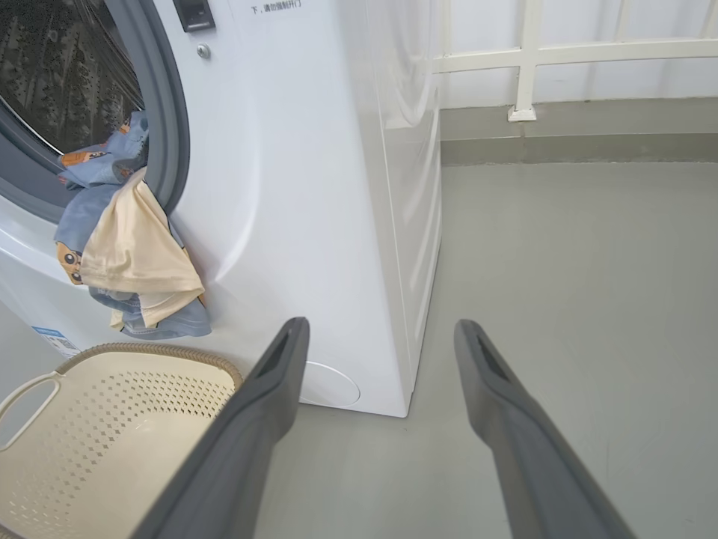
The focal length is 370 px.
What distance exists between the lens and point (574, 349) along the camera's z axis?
48.9 centimetres

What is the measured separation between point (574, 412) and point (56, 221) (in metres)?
0.62

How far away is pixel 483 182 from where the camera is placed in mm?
861

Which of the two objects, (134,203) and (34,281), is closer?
(134,203)

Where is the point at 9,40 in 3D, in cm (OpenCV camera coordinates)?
(-41.7, -27.3, 42.4)

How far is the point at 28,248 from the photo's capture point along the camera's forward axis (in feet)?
1.39

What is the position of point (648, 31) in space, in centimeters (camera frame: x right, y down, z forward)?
(63.6, -52.4, 75.6)

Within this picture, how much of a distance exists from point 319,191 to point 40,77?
0.47m

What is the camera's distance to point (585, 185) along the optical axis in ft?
2.55

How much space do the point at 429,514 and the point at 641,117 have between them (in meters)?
0.97

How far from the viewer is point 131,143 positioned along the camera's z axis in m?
0.39

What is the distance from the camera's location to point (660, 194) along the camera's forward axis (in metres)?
0.71

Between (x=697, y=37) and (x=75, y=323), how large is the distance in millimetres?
1286

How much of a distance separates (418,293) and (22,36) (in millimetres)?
594

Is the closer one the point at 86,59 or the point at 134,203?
the point at 134,203

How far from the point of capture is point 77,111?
0.51 m

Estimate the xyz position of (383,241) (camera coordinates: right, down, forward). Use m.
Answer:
(0.019, -0.021, 0.281)

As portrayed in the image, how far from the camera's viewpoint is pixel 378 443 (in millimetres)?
451

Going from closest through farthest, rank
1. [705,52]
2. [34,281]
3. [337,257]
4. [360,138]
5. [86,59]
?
[360,138]
[337,257]
[34,281]
[86,59]
[705,52]

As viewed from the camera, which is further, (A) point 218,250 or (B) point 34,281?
(B) point 34,281

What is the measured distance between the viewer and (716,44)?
0.72m

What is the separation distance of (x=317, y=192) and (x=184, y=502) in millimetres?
219

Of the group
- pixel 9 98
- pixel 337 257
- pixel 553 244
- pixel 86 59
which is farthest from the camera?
pixel 553 244
